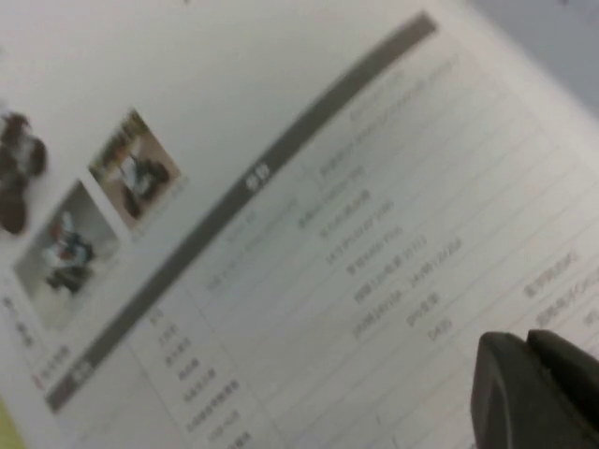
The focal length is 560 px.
Q: Checking: how far is the spot at pixel [552, 65] from the spot at pixel [479, 425]?
[a] 0.083 meters
[b] 0.051 meters
[c] 0.136 meters
A: c
Q: Need depth of the spot at pixel [491, 386] from the camera.
[a] 0.053 meters
[b] 0.100 meters
[c] 0.028 meters
A: b
Q: does the spot at pixel [566, 22] exceed 0.33 meters in distance from the camera
[a] Yes
[b] No
A: b
Q: closer one? the spot at pixel [479, 425] / the spot at pixel [552, 65]
[a] the spot at pixel [479, 425]
[b] the spot at pixel [552, 65]
A: a
Q: distance from camera to the spot at pixel [509, 369]?
[a] 0.024 meters
[b] 0.012 meters
[c] 0.093 meters
[d] 0.047 meters
A: c
